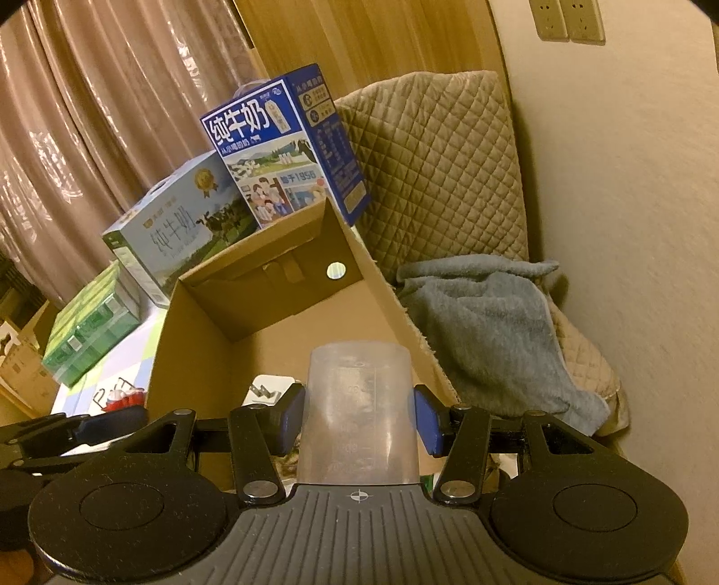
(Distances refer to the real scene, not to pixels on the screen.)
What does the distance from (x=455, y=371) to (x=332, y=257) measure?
1.148 feet

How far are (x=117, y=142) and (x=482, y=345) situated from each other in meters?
1.62

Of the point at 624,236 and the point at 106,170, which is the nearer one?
the point at 624,236

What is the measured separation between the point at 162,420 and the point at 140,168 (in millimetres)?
1576

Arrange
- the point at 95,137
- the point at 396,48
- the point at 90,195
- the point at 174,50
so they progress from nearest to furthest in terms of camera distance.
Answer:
the point at 396,48 < the point at 174,50 < the point at 95,137 < the point at 90,195

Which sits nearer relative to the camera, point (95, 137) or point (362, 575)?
point (362, 575)

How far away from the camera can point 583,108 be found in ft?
1.42

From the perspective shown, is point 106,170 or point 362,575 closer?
point 362,575

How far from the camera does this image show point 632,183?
1.343 ft

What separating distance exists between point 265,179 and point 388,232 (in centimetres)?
27.5

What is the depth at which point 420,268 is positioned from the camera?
2.404ft

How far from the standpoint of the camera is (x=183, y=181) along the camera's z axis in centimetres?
52.9

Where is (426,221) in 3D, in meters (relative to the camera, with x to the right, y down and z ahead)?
(0.142, -0.194, 0.696)

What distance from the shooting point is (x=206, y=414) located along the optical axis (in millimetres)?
306

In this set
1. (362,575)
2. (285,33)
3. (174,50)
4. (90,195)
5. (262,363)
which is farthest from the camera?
(90,195)

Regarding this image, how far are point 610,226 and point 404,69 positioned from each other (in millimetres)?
518

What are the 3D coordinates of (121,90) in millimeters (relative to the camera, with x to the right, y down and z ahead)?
(-1055, -977, 959)

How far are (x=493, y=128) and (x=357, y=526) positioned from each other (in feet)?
2.40

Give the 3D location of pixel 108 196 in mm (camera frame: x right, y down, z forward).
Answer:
(-1193, -546, 1198)

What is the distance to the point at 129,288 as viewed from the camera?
64.3cm

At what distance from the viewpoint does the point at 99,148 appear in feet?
3.31

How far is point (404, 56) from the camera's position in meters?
0.53

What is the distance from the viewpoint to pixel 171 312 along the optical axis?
32.7cm
